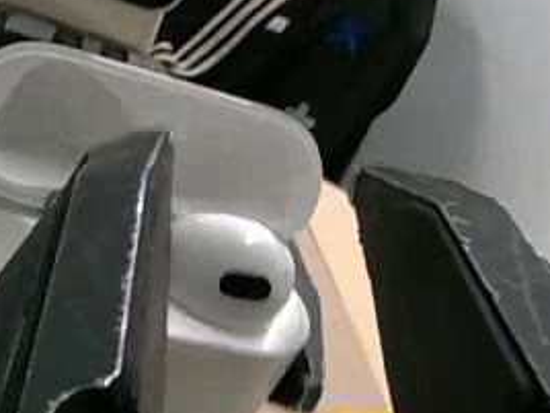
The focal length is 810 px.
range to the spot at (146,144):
9 cm
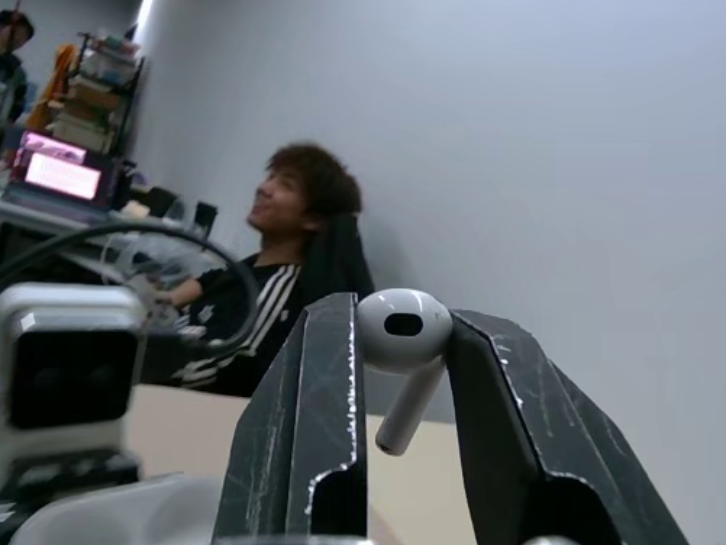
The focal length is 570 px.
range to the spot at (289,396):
7 cm
